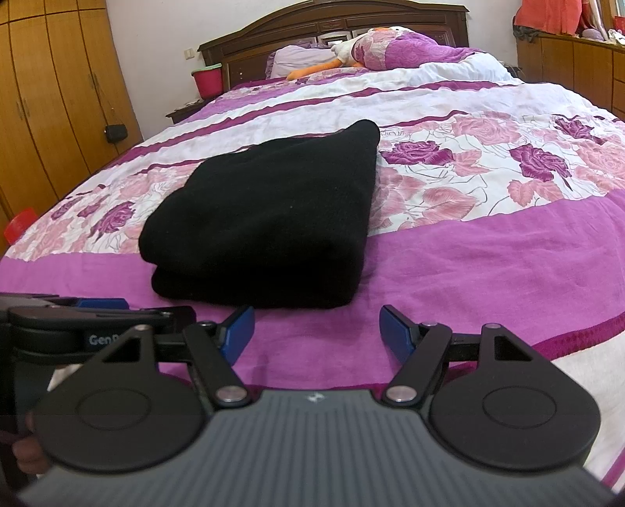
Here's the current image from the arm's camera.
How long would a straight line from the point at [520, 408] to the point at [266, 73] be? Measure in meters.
2.253

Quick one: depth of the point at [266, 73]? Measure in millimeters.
1863

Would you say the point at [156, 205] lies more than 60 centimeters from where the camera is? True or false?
false

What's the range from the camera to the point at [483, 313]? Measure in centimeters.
14.3

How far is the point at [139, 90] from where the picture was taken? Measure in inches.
83.3

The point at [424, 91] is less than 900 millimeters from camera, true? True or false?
true

